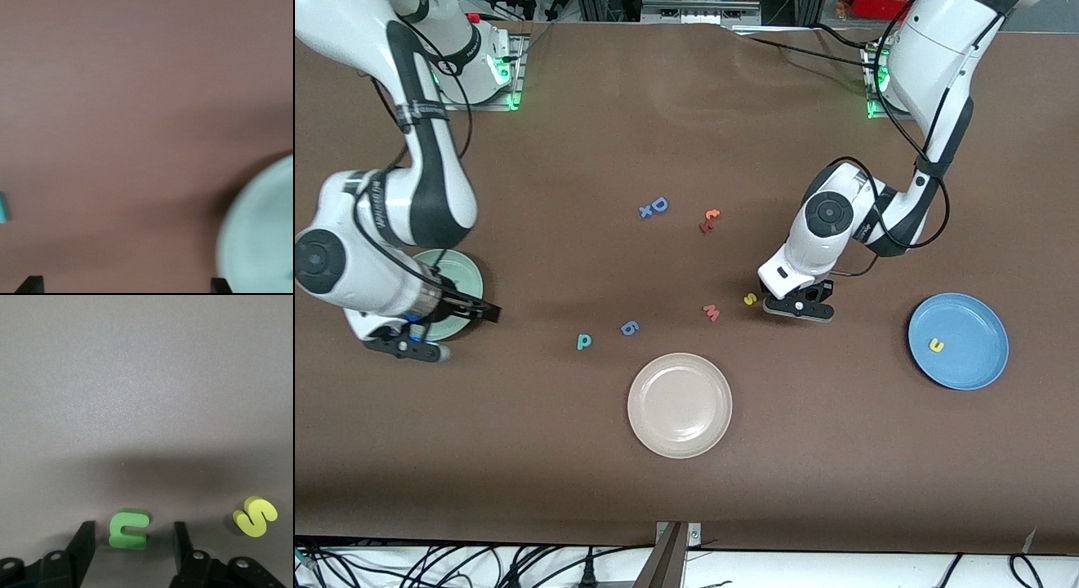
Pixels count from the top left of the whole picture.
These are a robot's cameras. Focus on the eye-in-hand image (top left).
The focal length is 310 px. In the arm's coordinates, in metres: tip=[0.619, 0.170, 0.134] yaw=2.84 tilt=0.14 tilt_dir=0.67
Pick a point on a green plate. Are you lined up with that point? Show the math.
Green plate: pixel (276, 221)
Where the gripper would land: (148, 203)
Offset right in the image ≈ 0.120 m
Offset up in the image ≈ -0.015 m
Image right, in the arm's axes = (cos(yaw), sin(yaw)) = (cos(2.84), sin(2.84)) = (-0.955, 0.297)
Image up, in the arm's axes = (-sin(yaw), cos(yaw)) = (-0.297, -0.955)
Move = offset right * image right + offset up * image up = 0.120 * (-0.955, 0.297) + (-0.015) * (-0.297, -0.955) = (-0.110, 0.050) m
Target = tip + move = (0.619, 0.170) + (-0.110, 0.050) = (0.509, 0.220) m
Length of the move = sqrt((-0.110)^2 + 0.050^2) = 0.121 m
Lined up (within 0.02 m)? 0.121 >= 0.02, so no
